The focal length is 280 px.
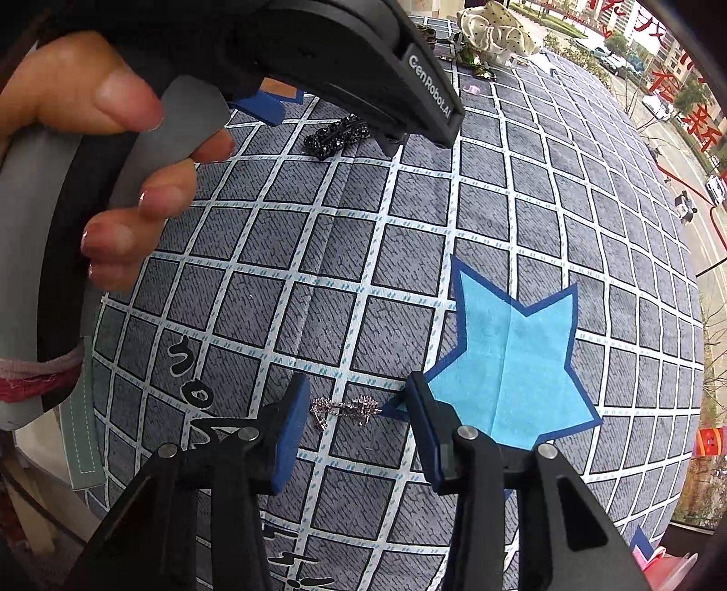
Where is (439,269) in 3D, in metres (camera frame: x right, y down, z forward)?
(0.043, -0.021, 0.139)

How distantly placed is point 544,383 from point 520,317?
3.9 cm

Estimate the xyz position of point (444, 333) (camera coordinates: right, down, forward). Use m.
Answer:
(0.043, 0.011, 0.130)

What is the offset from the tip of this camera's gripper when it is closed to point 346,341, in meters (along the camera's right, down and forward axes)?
(-0.005, -0.022, 0.003)

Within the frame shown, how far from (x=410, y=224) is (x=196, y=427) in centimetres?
16.3

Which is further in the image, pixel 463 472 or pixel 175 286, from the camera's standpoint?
pixel 175 286

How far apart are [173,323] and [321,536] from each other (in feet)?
0.473

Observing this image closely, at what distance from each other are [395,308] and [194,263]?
12.3 cm

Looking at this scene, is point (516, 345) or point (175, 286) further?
point (175, 286)

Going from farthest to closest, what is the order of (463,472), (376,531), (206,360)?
(206,360), (376,531), (463,472)

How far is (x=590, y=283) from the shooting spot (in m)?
0.131

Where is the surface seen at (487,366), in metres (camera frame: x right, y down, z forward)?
(0.064, 0.028, 0.124)

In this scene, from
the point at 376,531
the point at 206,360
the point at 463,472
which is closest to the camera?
the point at 463,472

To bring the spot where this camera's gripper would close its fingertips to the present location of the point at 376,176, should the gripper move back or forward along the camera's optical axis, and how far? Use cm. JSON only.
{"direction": "forward", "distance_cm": 2.8}

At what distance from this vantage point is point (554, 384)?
0.119 meters

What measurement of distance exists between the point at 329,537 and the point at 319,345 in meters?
0.101

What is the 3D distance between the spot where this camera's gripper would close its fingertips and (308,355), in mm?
28

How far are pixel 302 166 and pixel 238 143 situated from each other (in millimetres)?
68

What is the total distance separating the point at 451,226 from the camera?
145 mm

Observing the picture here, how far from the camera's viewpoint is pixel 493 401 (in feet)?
0.393

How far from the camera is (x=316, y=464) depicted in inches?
4.64

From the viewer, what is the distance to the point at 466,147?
160mm

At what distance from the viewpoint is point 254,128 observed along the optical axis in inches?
7.09

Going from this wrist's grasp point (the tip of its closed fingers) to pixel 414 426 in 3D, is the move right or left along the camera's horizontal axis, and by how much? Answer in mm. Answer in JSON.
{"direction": "right", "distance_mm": 22}

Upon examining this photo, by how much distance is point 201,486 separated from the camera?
59 mm

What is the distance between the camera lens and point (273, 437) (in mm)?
78

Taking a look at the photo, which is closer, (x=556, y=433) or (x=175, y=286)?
(x=556, y=433)
